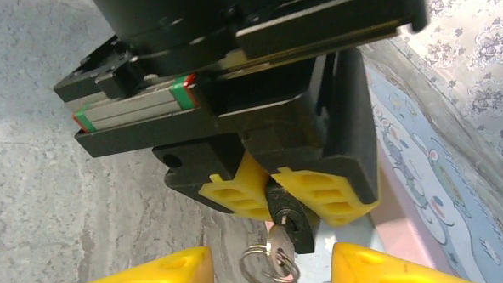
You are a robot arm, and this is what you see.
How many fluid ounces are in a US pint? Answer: 16 US fluid ounces
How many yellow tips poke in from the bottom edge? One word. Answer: Two
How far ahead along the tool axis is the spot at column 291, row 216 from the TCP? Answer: 22 mm
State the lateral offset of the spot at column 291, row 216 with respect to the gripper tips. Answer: 7 mm right
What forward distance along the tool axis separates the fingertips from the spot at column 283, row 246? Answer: 12 mm
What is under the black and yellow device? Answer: A mottled grey surface
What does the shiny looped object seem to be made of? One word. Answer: Metal
